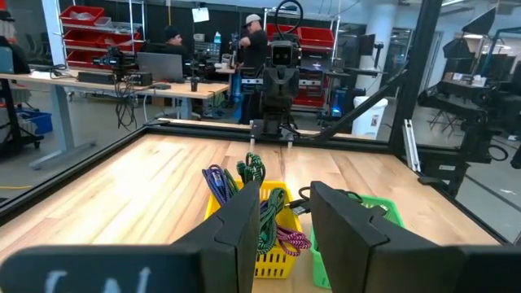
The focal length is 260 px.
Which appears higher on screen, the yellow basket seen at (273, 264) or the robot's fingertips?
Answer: The robot's fingertips.
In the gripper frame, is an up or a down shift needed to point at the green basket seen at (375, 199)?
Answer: Down.
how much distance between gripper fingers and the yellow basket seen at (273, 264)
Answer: 21.1 centimetres.
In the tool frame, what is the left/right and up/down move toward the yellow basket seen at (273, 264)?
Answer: Right by 0.2 centimetres / down by 16.4 centimetres.
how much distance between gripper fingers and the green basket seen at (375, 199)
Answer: 32.6 centimetres.
